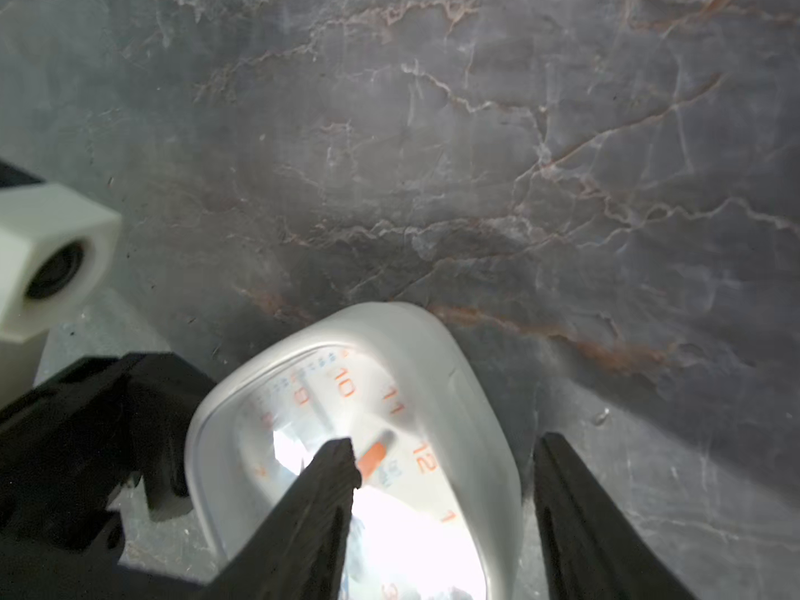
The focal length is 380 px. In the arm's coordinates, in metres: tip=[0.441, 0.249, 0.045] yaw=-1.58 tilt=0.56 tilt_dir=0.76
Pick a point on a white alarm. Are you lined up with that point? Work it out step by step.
White alarm: pixel (371, 378)
Spot straight below the gripper: (490, 402)
Offset right in the picture ~ -0.028 m
Offset up in the picture ~ 0.015 m
Picture right, in the arm's axes = (cos(yaw), sin(yaw)) = (cos(-1.58), sin(-1.58)) = (-0.009, -1.000)
Picture up, in the arm's axes = (-sin(yaw), cos(yaw)) = (1.000, -0.009)
Move = offset right * picture right + offset up * picture up = -0.028 * (-0.009, -1.000) + 0.015 * (1.000, -0.009) = (0.015, 0.028) m
Target = tip + move = (0.441, 0.249) + (0.015, 0.028) = (0.456, 0.277) m
Length of the move = sqrt(0.015**2 + 0.028**2) = 0.032 m
Lined up (within 0.02 m)? 0.032 >= 0.02, so no
